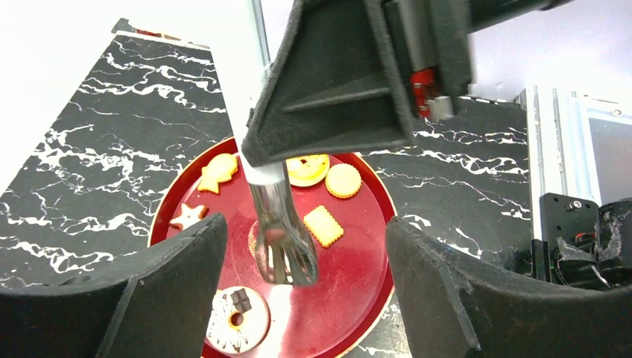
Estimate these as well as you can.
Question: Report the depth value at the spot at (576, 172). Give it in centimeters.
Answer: Close to 44.9 centimeters.

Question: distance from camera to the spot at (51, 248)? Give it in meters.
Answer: It's about 0.406 meters away.

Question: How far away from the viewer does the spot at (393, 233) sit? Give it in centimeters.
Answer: About 13.7 centimeters from the camera.

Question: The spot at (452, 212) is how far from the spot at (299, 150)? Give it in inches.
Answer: Estimated: 13.5 inches.

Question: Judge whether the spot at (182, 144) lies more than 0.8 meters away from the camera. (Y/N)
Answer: N

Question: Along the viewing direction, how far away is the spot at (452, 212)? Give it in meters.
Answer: It's about 0.425 meters away.

